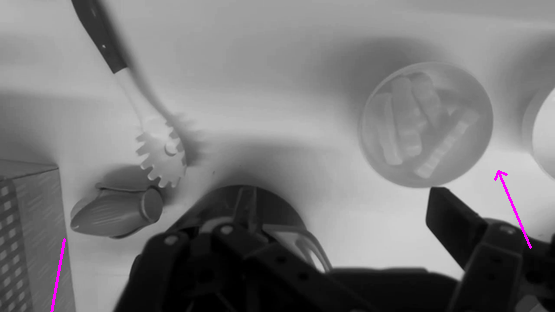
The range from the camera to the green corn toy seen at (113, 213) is 240 millimeters.
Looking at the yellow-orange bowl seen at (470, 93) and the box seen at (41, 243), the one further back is the box.
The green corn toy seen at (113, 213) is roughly 45 millimeters across.
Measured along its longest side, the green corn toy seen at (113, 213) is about 67 millimeters.
